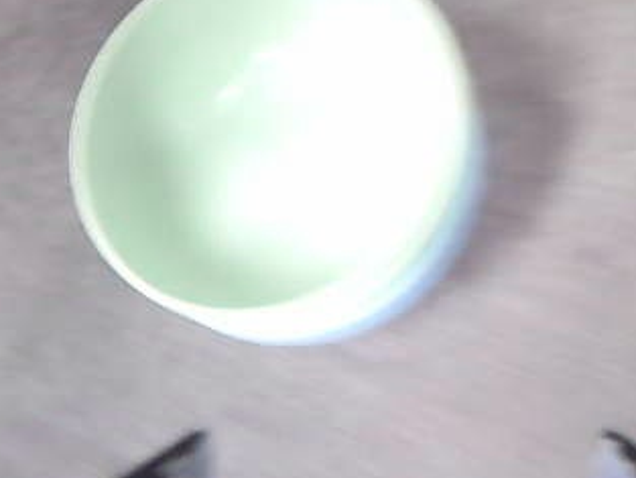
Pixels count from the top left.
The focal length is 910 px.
Q1. Along the viewing direction, how far away is the top green bowl at pixel (273, 133)? I need it in mm.
A1. 392

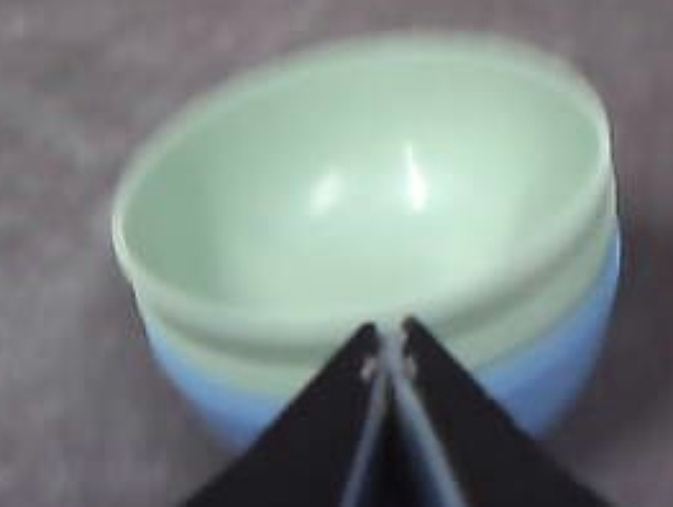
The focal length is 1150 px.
Q2. Along the viewing direction, how far away is the spot at (459, 149)? I need it in mm.
A2. 377

